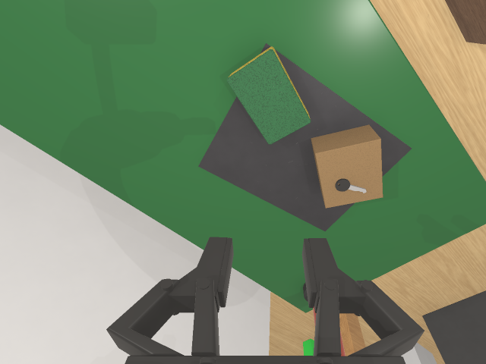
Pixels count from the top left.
How far does the sponge at (269, 96) lie from the point of view of this shot? (Unit: cm) Reply in plain English.

The sponge at (269, 96) appears at a camera distance of 33.6cm.

In this picture, how far from the camera is the spot at pixel (77, 158)? (Unit: cm) Reply in plain English.

The camera is separated from the spot at pixel (77, 158) by 47.8cm.

Find the distance between the spot at pixel (189, 16) and the camera. (Unit: cm) Reply in plain English.

Along the camera's viewing axis, the spot at pixel (189, 16) is 33.3cm out.

The box at (349, 164) and the spot at pixel (482, 251): how much farther off is the second one? (Unit: cm) Reply in plain English.

Compared with the box at (349, 164), the spot at pixel (482, 251) is farther from the lens by 103.7cm.

Given the spot at pixel (480, 299) and the key at (347, 186), return the one closer to the camera. Reply in plain English.

Of the two, the spot at pixel (480, 299) and the key at (347, 186), the one nearest the camera is the key at (347, 186).

distance from camera to the spot at pixel (50, 47)? (Unit: cm) Reply in plain English.

The spot at pixel (50, 47) lies at roughly 37.9cm from the camera.

